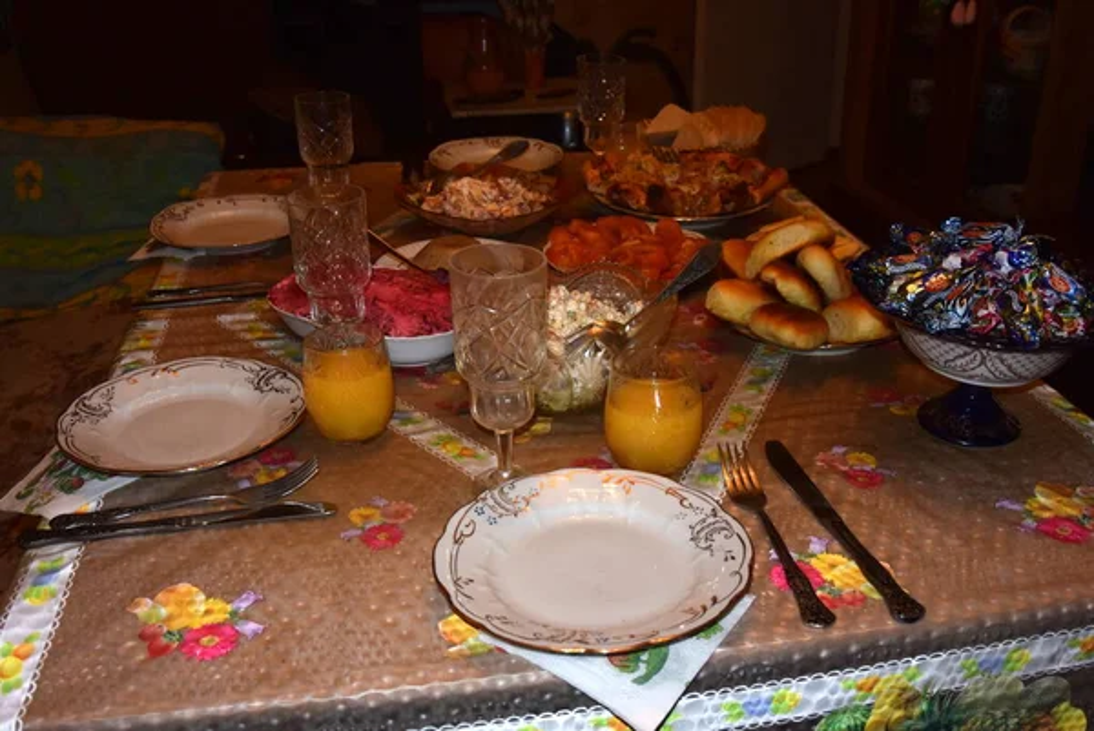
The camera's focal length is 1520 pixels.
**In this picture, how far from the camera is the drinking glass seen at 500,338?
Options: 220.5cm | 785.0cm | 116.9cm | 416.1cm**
116.9cm

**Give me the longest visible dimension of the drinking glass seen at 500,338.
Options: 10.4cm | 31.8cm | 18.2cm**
18.2cm

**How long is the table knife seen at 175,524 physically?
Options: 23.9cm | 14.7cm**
23.9cm

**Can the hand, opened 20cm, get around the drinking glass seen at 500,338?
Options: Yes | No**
Yes

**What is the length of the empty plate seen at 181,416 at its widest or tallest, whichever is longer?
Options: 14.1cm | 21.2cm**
21.2cm

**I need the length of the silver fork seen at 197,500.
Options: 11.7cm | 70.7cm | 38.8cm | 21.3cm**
21.3cm

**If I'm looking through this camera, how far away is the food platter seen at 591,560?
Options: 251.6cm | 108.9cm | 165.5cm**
108.9cm

